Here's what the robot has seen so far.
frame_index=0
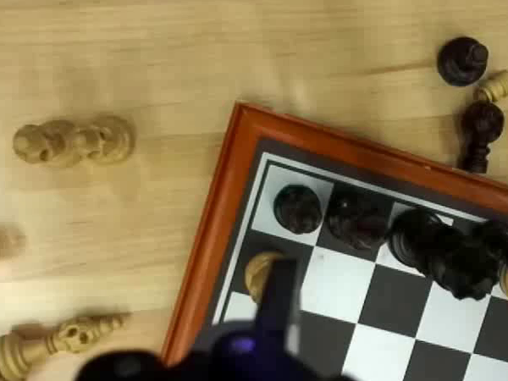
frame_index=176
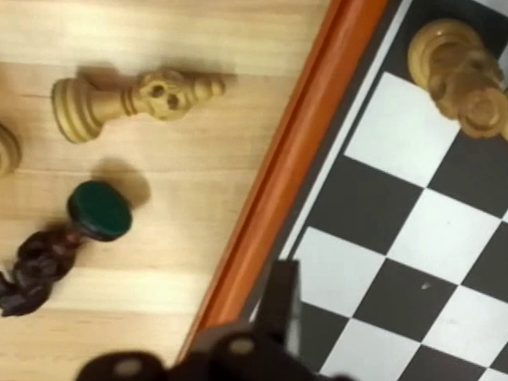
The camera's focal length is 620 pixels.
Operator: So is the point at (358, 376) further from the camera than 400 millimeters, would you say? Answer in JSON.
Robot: {"answer": false}
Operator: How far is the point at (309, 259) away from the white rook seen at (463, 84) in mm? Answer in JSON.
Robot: {"answer_mm": 128}
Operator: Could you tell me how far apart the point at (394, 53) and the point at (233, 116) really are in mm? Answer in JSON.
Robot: {"answer_mm": 78}
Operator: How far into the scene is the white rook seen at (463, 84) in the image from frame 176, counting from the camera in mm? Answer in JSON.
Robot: {"answer_mm": 180}
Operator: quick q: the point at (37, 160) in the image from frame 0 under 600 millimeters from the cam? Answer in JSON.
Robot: {"answer": true}
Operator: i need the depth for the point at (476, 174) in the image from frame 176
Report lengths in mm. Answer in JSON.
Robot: {"answer_mm": 256}
